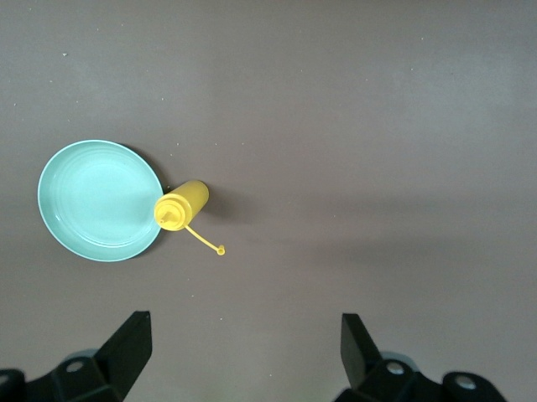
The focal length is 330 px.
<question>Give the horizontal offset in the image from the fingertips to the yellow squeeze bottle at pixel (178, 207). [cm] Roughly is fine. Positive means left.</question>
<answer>10</answer>
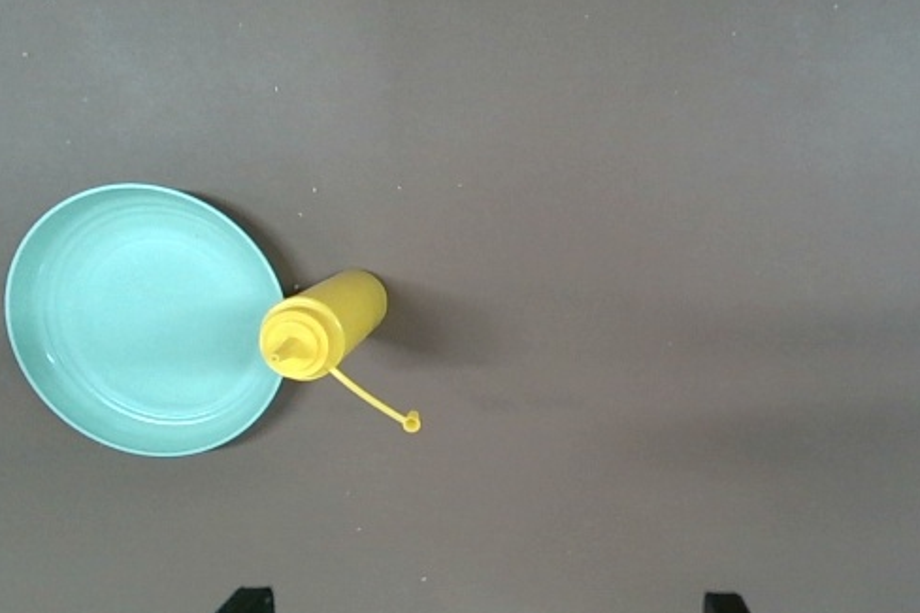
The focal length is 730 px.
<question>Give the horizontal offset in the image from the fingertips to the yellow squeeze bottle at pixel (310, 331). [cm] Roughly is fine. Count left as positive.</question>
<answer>11</answer>
